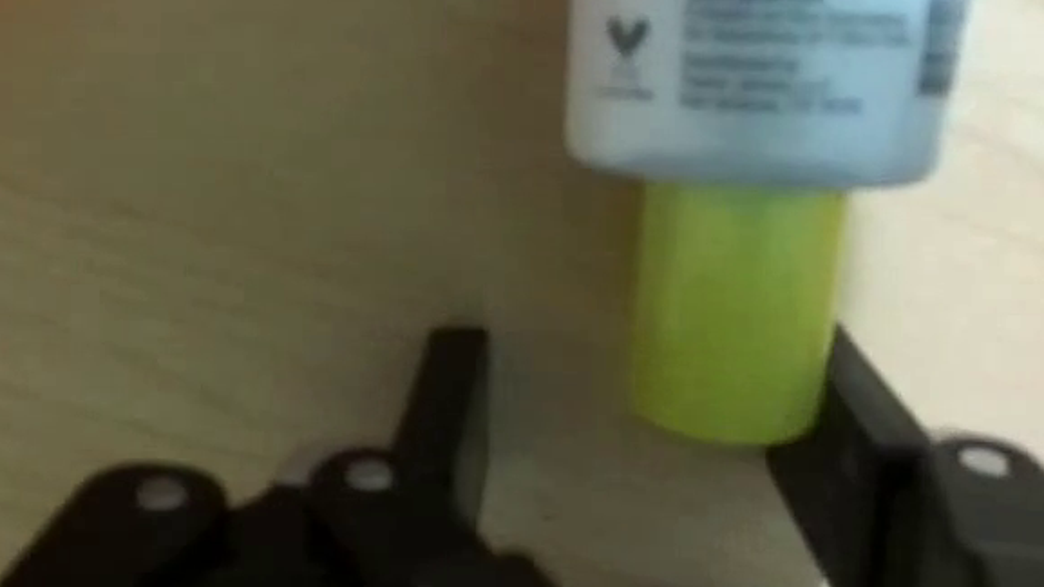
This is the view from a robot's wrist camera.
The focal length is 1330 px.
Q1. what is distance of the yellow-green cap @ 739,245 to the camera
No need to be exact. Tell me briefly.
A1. Approximately 0.13 m.

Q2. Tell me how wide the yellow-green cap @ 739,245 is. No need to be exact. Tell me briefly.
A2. roughly 0.02 m

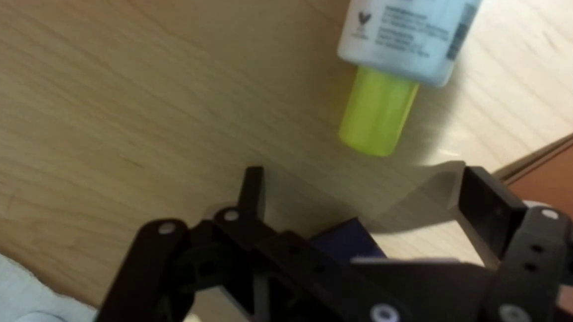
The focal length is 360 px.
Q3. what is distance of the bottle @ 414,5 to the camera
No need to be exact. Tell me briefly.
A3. Approximately 0.11 m.

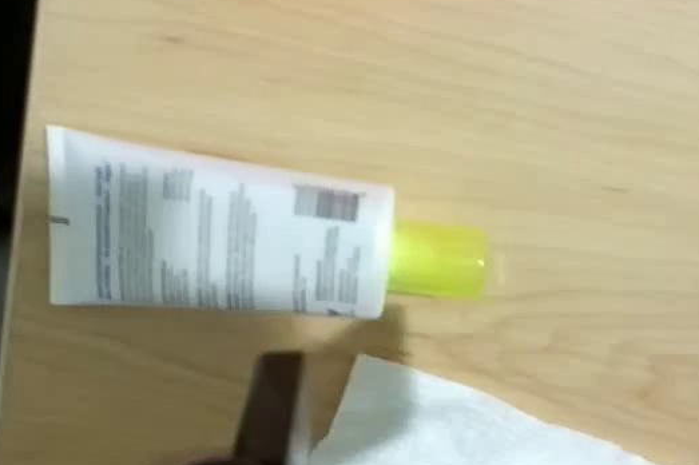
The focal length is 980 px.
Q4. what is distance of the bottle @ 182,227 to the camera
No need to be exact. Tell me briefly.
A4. Approximately 0.27 m.

